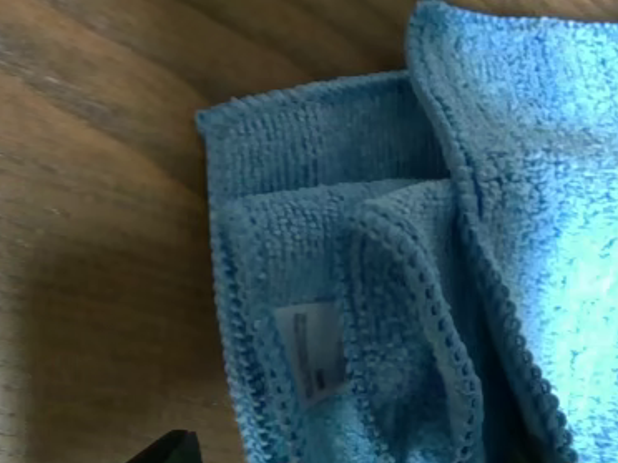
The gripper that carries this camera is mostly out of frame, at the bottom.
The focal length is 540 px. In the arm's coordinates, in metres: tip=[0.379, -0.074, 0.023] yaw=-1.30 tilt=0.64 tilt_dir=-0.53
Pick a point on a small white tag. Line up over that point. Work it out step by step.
Small white tag: pixel (306, 355)
Spot straight below the gripper: (333, 453)
Error right in the image ≈ -0.004 m
Error up in the image ≈ 0.018 m
Image right, in the arm's axes = (cos(yaw), sin(yaw)) = (cos(-1.30), sin(-1.30)) = (0.267, -0.964)
Image up, in the arm's axes = (-sin(yaw), cos(yaw)) = (0.964, 0.267)
Move = error right × image right + error up × image up = -0.004 × (0.267, -0.964) + 0.018 × (0.964, 0.267) = (0.016, 0.009) m
Goal = tip + move = (0.379, -0.074) + (0.016, 0.009) = (0.395, -0.065) m
Distance to move = √(0.016² + 0.009²) = 0.018 m
Already lined up (within 0.02 m)? 0.018 < 0.02, so yes
